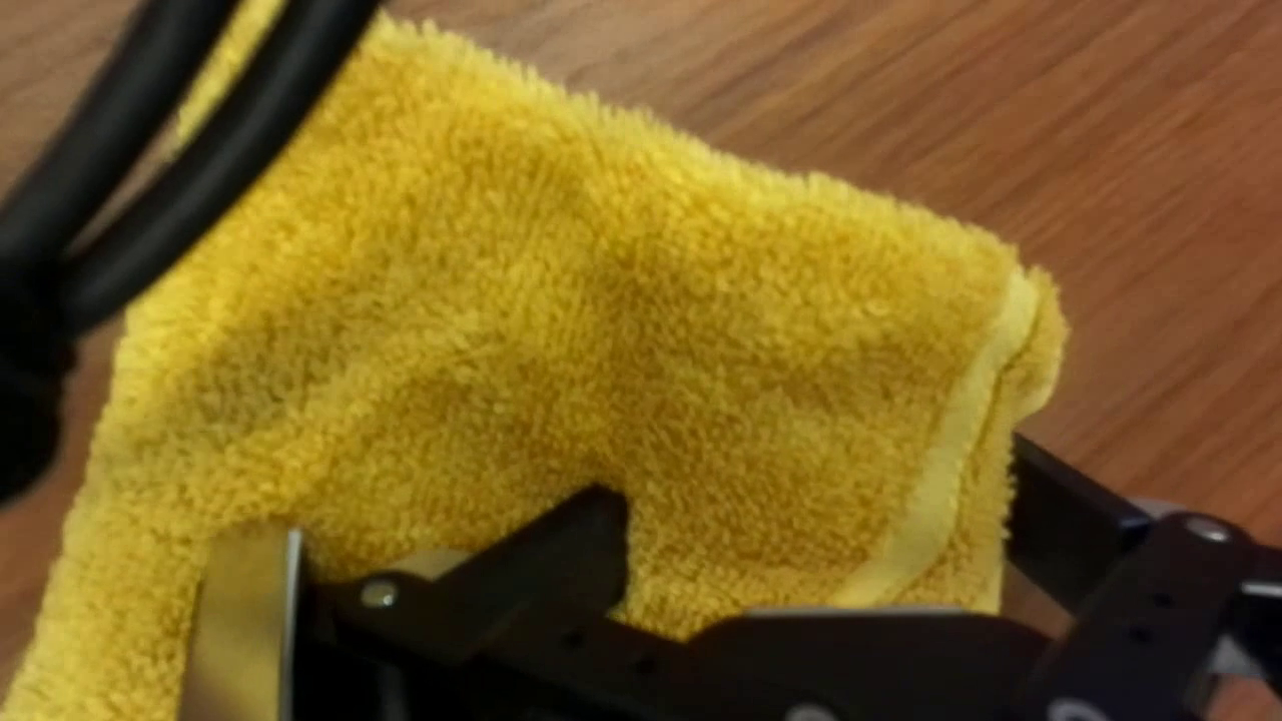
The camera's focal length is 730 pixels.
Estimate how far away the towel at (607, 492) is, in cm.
12.8
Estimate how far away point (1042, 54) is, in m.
0.148
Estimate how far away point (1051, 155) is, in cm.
15.1
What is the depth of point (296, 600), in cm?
10.1
